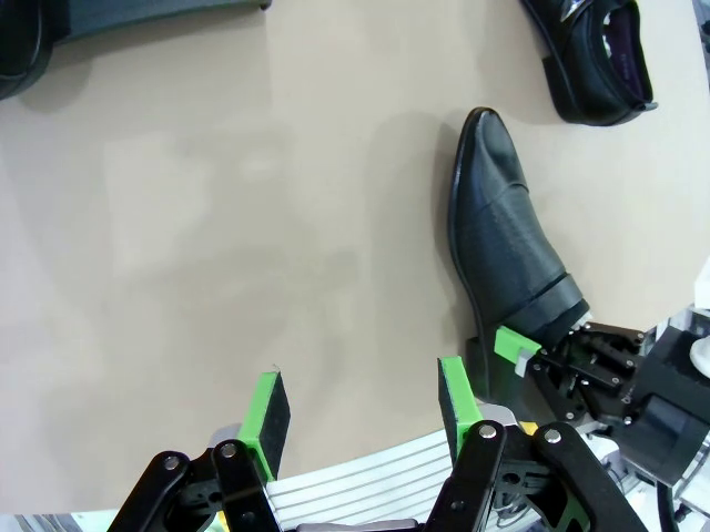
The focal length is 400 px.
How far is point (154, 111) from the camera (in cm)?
24.5
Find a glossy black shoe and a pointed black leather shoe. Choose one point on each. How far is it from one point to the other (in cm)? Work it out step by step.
Glossy black shoe: pixel (595, 63), depth ≈ 27.5 cm
Pointed black leather shoe: pixel (521, 288), depth ≈ 28.2 cm
Difference in the image plane ≈ 21.3 cm
Depth difference = 28.2 − 27.5 = 0.7 cm
Total distance = √(difference in the image plane² + depth difference²) = √(21.3² + 0.7²) = 21.3 cm
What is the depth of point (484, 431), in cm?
9.5
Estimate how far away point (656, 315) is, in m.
0.499
